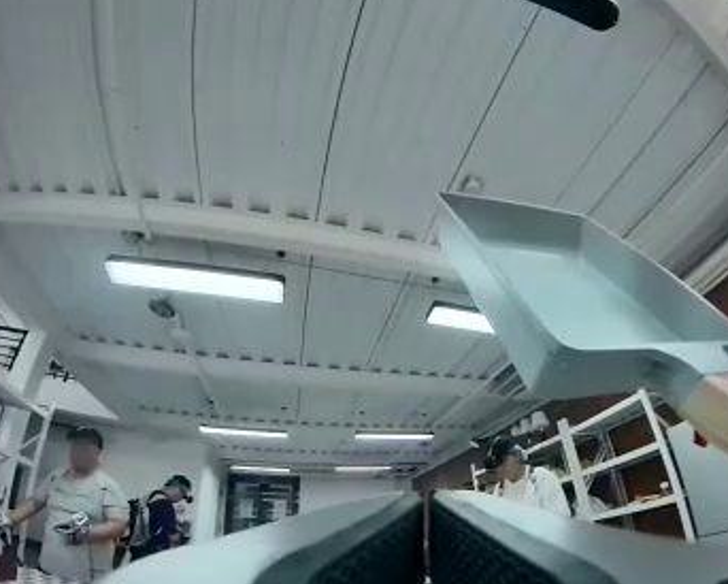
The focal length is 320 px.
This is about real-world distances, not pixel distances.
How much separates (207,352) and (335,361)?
1.414 m

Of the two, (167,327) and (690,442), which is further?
(167,327)

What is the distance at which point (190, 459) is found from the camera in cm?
499.2

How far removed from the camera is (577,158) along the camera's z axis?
1.672 m

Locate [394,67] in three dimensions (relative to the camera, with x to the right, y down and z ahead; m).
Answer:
(0.114, -1.098, 1.423)

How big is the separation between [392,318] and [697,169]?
2.803m

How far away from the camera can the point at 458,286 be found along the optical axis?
2624mm

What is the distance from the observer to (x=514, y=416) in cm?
433.0

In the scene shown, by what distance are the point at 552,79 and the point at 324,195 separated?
1.441 meters

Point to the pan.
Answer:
[588,297]

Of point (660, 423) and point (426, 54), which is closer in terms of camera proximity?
point (426, 54)

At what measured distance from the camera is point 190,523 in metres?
4.440

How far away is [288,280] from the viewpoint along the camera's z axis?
2.566 metres

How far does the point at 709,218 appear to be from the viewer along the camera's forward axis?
1.814 m

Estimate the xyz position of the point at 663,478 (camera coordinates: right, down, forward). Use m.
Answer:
(2.791, 1.736, 1.918)

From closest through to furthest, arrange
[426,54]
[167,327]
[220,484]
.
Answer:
1. [426,54]
2. [167,327]
3. [220,484]

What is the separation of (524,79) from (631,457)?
2902 mm

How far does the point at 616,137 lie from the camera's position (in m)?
1.521
